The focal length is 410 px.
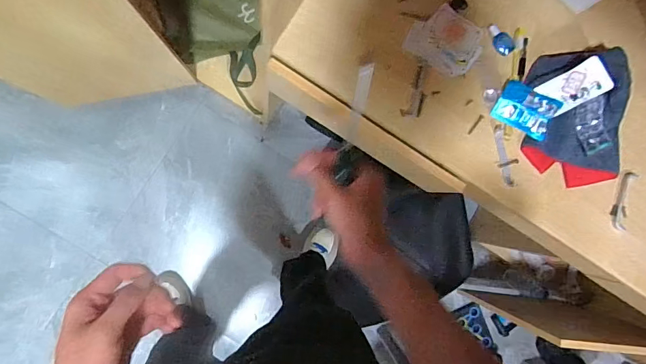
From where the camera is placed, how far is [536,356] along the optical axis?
139.9 cm

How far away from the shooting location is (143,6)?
1.182 m

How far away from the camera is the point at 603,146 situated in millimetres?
690

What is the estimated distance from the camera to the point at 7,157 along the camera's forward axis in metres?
1.248

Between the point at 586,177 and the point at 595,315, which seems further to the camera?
the point at 595,315

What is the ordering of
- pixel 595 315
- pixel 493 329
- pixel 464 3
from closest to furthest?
pixel 464 3, pixel 595 315, pixel 493 329

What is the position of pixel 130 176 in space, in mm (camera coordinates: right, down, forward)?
(-600, -18, 1283)

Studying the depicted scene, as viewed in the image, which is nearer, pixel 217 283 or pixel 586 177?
pixel 586 177

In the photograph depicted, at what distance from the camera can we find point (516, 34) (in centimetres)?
69.2

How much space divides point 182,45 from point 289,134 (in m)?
0.426

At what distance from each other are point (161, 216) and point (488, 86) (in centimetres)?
102.6

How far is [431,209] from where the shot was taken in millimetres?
1347

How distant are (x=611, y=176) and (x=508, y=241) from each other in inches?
27.57

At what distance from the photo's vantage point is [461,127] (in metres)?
0.686

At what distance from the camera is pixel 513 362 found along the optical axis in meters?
1.371

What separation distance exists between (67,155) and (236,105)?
53.8 centimetres

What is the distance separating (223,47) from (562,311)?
134.1cm

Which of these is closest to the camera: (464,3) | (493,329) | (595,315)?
(464,3)

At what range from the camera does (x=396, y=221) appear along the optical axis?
1372mm

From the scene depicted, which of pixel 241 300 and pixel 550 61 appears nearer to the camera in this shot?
pixel 550 61

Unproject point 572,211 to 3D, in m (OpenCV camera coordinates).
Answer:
(0.429, 0.051, 0.708)

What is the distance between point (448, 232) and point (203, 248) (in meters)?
0.783

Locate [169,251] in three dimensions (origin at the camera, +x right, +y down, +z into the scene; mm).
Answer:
(-481, 216, 1288)
